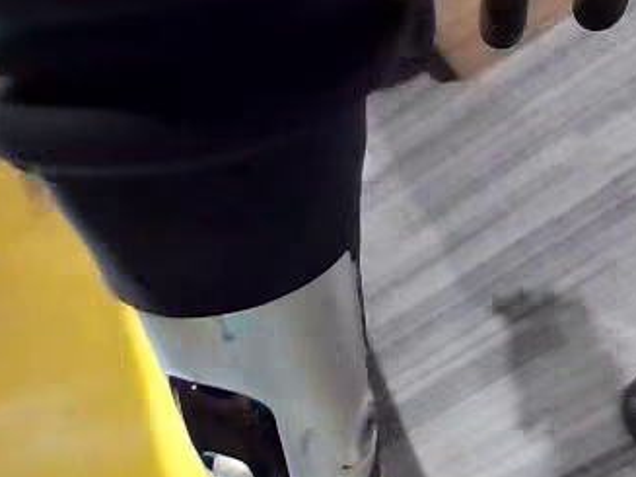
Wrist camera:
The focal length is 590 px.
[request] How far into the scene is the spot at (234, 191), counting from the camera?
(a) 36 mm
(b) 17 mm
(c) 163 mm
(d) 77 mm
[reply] (d) 77 mm
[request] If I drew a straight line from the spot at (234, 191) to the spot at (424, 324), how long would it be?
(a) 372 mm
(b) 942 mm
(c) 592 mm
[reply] (c) 592 mm
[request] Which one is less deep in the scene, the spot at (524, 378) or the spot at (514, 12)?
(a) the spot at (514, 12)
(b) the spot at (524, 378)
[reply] (a) the spot at (514, 12)
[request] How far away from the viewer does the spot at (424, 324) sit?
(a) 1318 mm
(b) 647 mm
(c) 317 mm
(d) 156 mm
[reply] (b) 647 mm
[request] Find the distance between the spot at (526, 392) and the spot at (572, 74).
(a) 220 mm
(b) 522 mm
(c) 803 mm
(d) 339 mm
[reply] (d) 339 mm
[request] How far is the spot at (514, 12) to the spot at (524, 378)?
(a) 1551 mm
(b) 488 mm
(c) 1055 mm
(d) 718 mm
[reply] (b) 488 mm
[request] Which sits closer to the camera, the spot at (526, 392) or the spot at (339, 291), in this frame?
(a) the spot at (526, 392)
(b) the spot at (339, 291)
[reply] (b) the spot at (339, 291)
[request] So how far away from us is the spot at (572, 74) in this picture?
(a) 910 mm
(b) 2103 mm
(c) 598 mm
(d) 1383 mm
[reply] (c) 598 mm
